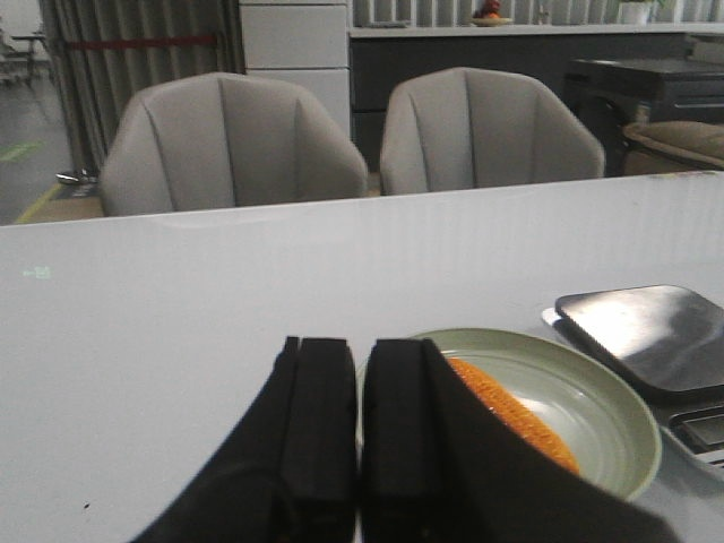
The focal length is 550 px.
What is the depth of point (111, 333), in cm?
52.2
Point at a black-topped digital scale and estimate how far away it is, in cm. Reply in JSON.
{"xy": [657, 334], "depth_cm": 43.4}
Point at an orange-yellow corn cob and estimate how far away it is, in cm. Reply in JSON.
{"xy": [532, 429], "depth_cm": 32.6}
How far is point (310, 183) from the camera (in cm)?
111.0
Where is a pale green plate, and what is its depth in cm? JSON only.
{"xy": [604, 423], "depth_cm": 38.1}
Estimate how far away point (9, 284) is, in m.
0.623
